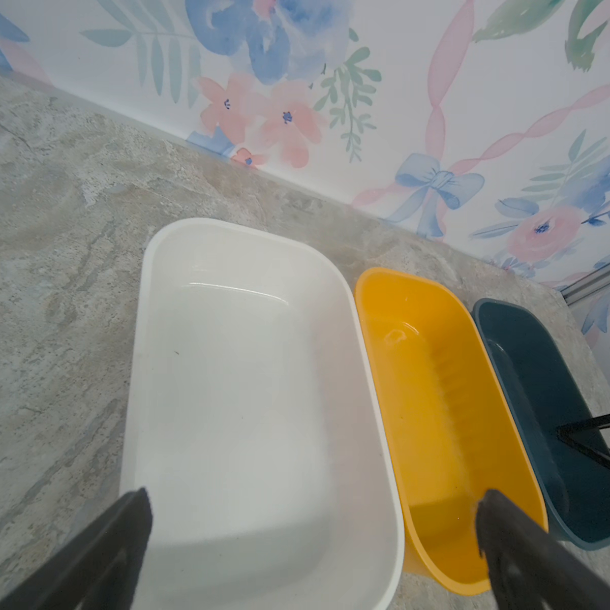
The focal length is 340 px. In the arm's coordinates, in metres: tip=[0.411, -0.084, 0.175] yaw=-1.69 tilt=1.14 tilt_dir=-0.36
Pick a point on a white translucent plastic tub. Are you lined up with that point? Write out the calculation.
White translucent plastic tub: pixel (257, 452)
Where the gripper would land if lowered straight down: (186, 546)
Gap right in the image ≈ 0.041 m
Gap up in the image ≈ 0.056 m
Image right, in the arm's axes = (cos(yaw), sin(yaw)) = (cos(-1.69), sin(-1.69)) = (-0.119, -0.993)
Image up, in the arm's axes = (-sin(yaw), cos(yaw)) = (0.993, -0.119)
Move = gap right * image right + gap up * image up = 0.041 * (-0.119, -0.993) + 0.056 * (0.993, -0.119) = (0.051, -0.047) m
Goal = tip + move = (0.411, -0.084) + (0.051, -0.047) = (0.462, -0.131) m
Distance to move = sqrt(0.051^2 + (-0.047)^2) = 0.069 m
Lined up (within 0.02 m)? 0.069 >= 0.02, so no
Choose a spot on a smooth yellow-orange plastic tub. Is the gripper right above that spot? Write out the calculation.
Smooth yellow-orange plastic tub: pixel (451, 433)
Where the gripper would land if lowered straight down: (186, 546)
Gap right in the image ≈ 0.256 m
Gap up in the image ≈ 0.100 m
Image right, in the arm's axes = (cos(yaw), sin(yaw)) = (cos(-1.69), sin(-1.69)) = (-0.119, -0.993)
Image up, in the arm's axes = (-sin(yaw), cos(yaw)) = (0.993, -0.119)
Move = gap right * image right + gap up * image up = 0.256 * (-0.119, -0.993) + 0.100 * (0.993, -0.119) = (0.069, -0.266) m
Goal = tip + move = (0.411, -0.084) + (0.069, -0.266) = (0.480, -0.350) m
Distance to move = sqrt(0.069^2 + (-0.266)^2) = 0.275 m
Lined up (within 0.02 m)? 0.275 >= 0.02, so no
